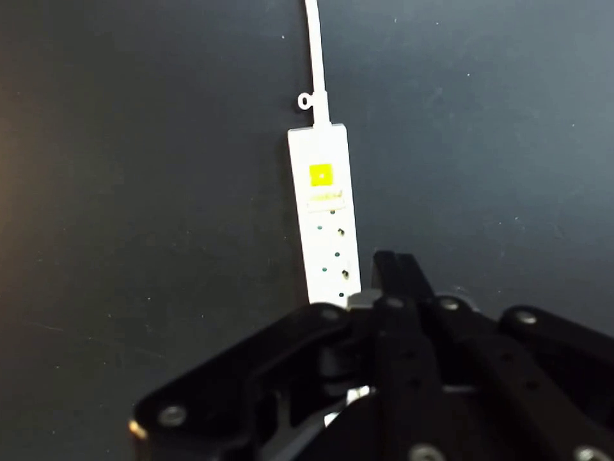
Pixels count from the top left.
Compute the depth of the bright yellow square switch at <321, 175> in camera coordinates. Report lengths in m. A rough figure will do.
0.44
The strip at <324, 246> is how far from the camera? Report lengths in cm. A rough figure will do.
46
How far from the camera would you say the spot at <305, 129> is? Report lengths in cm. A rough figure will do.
43
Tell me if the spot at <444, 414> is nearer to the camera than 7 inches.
Yes.
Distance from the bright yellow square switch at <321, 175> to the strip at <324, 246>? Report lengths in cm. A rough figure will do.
7
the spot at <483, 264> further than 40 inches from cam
No.
